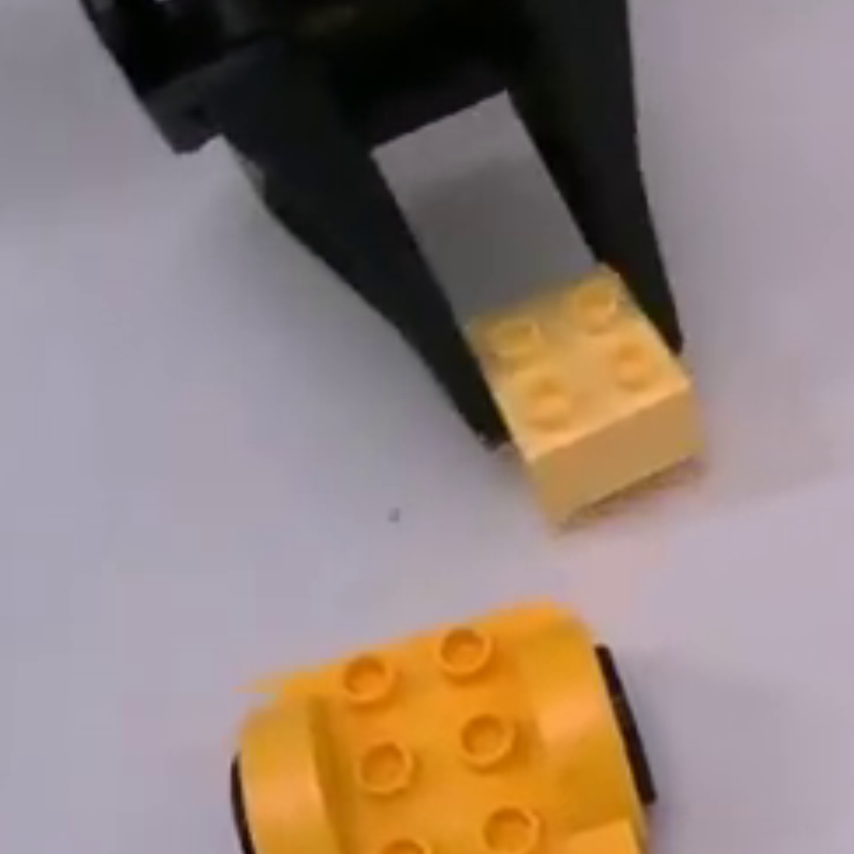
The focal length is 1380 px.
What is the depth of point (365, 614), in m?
0.252
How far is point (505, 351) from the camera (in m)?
0.246
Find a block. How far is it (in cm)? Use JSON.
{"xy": [593, 397], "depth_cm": 24.2}
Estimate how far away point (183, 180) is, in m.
0.331
